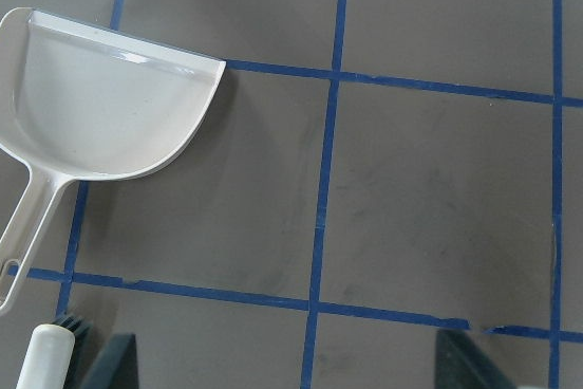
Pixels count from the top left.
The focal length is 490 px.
Looking at the image, is the dustpan near (x=104, y=108) situated on the gripper's left or right? left
What forward advance puts the fingertips level with the dustpan near (x=104, y=108)? Give it in cm. Digits only. 35.9
Please tell me how far I should go up or down in the gripper frame to center on the dustpan near (x=104, y=108). Give it in cm. Digits only. Positive means up. 8.4
